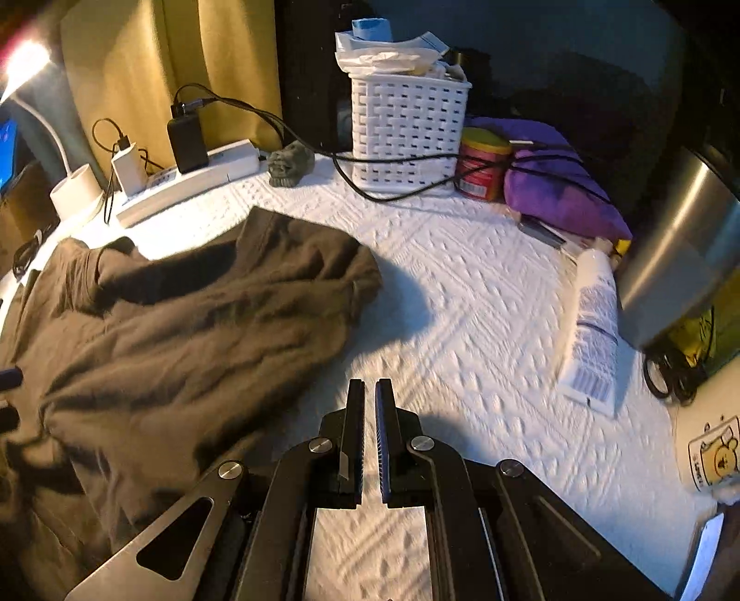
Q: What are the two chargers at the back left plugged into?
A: A white power strip
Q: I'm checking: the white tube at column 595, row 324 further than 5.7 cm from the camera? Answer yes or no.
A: Yes
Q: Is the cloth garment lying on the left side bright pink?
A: No, it's dark brownish.
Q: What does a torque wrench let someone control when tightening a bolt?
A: How much torque is applied
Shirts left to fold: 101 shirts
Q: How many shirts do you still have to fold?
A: I still have 101 shirts left to fold.
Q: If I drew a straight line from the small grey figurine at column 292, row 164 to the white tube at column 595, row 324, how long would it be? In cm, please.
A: 28.5
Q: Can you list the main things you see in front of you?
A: A shirt, lamp, power strip, chargers, cables, woven basket, red container, purple cloth item, white tube, metal tumbler and a mug-like item with a bear picture.
